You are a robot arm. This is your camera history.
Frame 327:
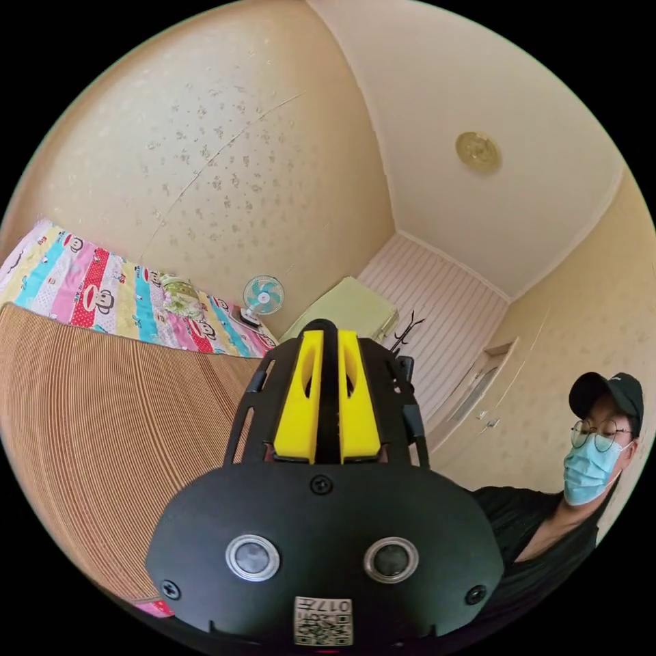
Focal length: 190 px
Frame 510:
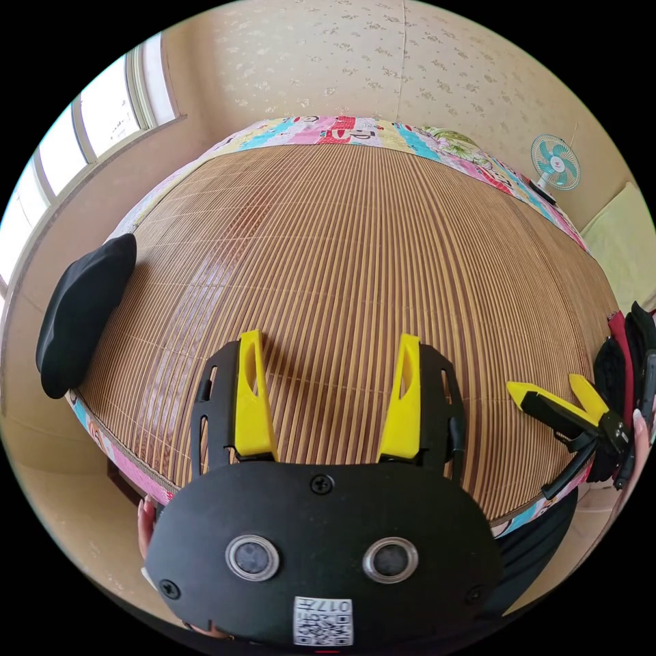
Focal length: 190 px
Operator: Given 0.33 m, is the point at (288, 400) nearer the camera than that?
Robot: Yep.
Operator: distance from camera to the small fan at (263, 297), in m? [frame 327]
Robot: 1.41 m.
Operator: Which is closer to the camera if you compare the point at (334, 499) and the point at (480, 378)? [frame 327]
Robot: The point at (334, 499).
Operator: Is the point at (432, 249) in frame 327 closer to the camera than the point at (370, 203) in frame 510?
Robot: Nope.
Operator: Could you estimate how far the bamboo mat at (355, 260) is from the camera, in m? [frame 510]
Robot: 0.20 m.
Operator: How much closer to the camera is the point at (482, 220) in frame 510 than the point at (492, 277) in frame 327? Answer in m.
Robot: 1.73 m.
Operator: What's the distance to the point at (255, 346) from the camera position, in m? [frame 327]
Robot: 1.25 m.
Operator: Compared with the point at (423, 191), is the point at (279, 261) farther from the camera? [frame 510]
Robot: Nope.
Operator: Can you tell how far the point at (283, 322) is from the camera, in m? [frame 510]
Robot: 0.17 m.
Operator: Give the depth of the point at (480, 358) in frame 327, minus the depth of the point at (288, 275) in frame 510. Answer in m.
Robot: 1.95 m.
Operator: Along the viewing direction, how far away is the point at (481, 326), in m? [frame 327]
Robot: 2.14 m.
